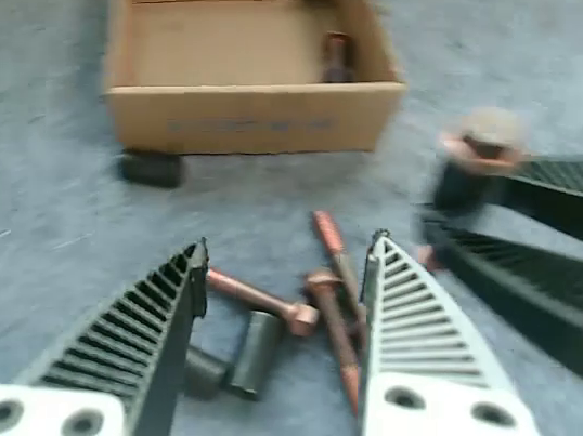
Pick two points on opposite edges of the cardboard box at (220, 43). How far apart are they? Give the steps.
True span ≈ 15.0 cm
Edge pixels: (108, 46), (385, 41)
Span in pixels = √((385 - 108)² + (46 - 41)²) = 277 px
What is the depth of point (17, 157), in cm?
28.3
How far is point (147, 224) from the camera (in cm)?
25.7
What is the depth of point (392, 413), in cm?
7.2
